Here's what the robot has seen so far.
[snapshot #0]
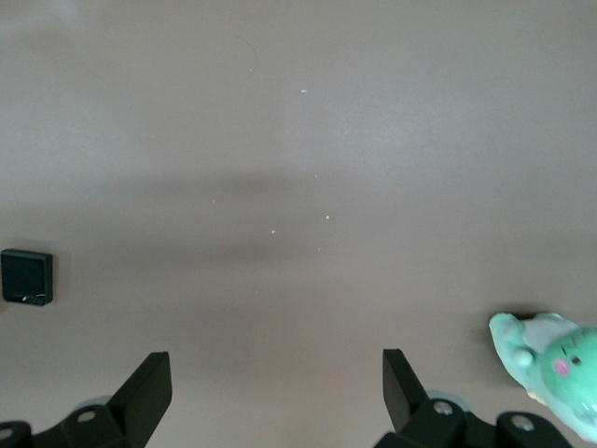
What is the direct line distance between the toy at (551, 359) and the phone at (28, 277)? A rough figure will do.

73 centimetres.

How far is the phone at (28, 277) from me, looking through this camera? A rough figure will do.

56 centimetres.

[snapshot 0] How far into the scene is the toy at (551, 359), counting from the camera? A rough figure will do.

41 centimetres.

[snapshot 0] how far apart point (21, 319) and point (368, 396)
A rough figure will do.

58 centimetres.

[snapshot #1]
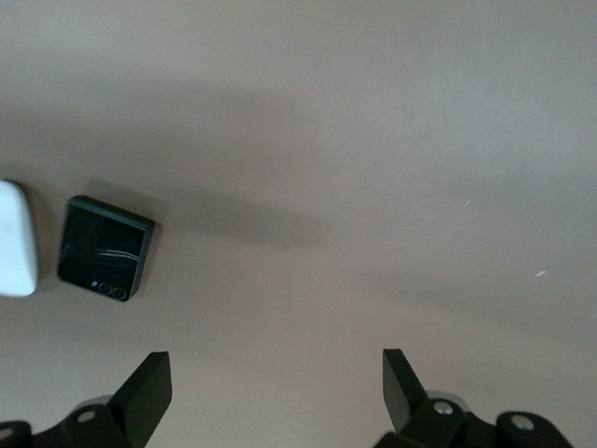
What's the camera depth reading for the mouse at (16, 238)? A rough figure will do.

32 centimetres.

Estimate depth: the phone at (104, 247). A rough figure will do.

32 centimetres.

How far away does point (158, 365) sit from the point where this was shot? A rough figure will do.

14 centimetres.

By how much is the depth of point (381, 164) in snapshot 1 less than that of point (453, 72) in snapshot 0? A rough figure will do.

18 centimetres.

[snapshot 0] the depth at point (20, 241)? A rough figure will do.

56 centimetres.

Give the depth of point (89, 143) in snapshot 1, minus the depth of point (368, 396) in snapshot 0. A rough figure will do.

-27 centimetres.

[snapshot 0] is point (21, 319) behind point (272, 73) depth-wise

Yes.

